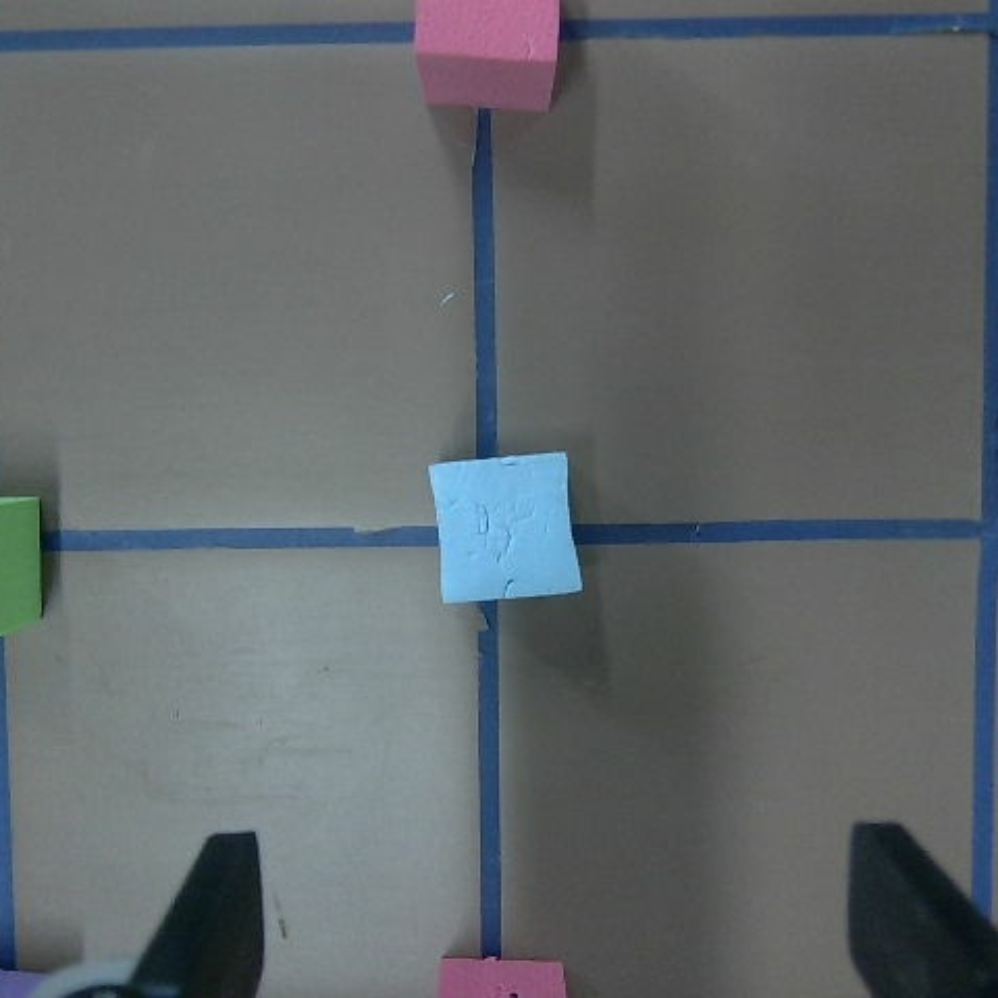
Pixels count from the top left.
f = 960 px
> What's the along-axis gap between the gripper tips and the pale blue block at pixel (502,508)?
0.248 meters
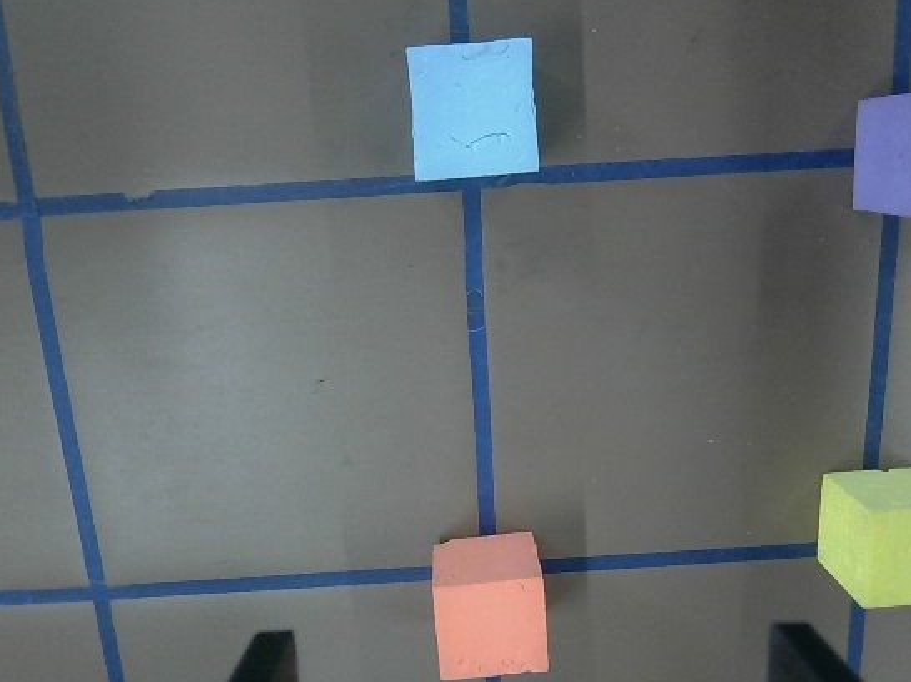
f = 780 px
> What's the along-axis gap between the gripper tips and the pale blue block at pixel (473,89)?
0.219 meters
